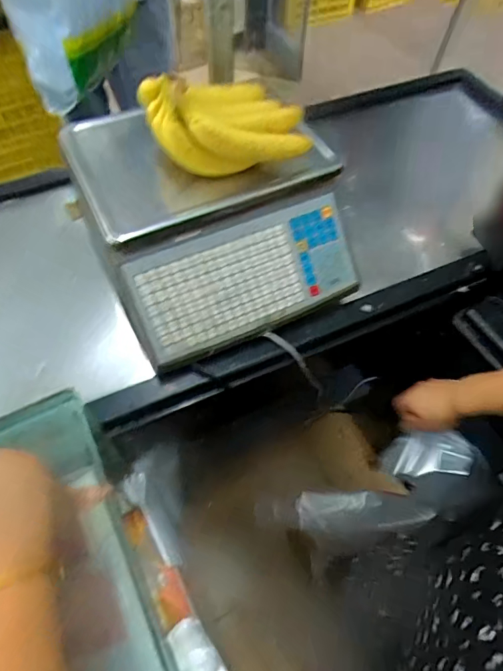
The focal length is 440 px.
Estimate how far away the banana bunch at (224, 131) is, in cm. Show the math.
Opposite edges: (147, 123), (310, 139)
Real size ≈ 20.7 cm
Apparent size = √((310 - 147)² + (139 - 123)²) = 164 px
Distance = focal length · real size / apparent size = 440 · 20.7 / 164 = 55.5 cm
